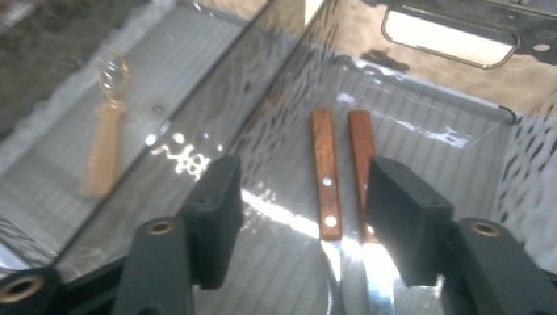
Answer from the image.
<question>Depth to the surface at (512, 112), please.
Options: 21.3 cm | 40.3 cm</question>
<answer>21.3 cm</answer>
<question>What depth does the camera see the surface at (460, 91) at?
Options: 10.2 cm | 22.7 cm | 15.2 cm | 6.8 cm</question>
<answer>22.7 cm</answer>
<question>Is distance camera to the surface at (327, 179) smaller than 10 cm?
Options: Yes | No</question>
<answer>No</answer>
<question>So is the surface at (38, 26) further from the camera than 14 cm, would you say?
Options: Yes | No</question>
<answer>Yes</answer>
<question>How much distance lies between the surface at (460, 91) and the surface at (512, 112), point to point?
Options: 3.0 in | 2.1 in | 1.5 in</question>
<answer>1.5 in</answer>
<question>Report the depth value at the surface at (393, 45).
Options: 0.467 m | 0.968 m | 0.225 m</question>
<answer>0.225 m</answer>
